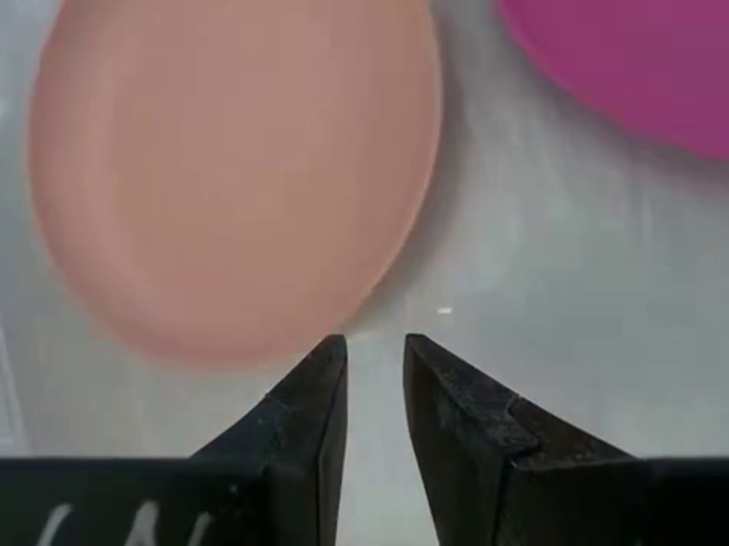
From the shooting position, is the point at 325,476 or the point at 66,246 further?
the point at 66,246

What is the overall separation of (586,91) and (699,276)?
68 millimetres

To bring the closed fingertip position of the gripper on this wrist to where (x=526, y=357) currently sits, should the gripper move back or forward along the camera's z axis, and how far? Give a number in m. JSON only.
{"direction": "forward", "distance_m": 0.066}

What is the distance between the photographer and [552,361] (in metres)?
0.173

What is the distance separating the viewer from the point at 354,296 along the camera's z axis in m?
0.180

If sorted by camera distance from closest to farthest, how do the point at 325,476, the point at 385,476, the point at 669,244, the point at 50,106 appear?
the point at 325,476 < the point at 669,244 < the point at 385,476 < the point at 50,106

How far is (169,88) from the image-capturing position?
22.1 cm

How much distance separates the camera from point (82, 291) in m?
0.226

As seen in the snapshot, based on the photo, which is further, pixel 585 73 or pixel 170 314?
pixel 170 314

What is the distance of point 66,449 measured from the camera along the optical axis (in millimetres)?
246

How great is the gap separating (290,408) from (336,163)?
0.463 ft

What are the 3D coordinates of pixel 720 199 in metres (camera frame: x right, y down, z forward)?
(0.110, -0.023, 0.157)

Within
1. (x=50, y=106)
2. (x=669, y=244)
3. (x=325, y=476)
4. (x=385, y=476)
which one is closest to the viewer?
(x=325, y=476)

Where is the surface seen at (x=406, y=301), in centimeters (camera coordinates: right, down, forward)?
(1.5, 1.1, 18.9)

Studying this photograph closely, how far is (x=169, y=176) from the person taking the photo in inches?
8.74

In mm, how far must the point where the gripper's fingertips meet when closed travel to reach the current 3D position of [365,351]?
85

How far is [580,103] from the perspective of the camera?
0.169 metres

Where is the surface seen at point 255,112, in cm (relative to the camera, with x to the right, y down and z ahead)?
(-4.7, -6.8, 20.7)

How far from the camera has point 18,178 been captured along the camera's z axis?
254mm

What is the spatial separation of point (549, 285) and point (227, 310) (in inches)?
5.11

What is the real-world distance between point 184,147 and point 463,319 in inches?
5.66

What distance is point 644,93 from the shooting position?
0.520 ft

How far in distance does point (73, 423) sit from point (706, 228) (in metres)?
0.287

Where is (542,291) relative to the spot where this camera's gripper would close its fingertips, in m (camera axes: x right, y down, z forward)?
(0.058, -0.014, 0.064)

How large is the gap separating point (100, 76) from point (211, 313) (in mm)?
127

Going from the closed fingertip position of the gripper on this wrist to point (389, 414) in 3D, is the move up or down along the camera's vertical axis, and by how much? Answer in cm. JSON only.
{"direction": "down", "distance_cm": 3.5}

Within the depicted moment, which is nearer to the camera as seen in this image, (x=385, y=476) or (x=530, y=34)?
(x=530, y=34)
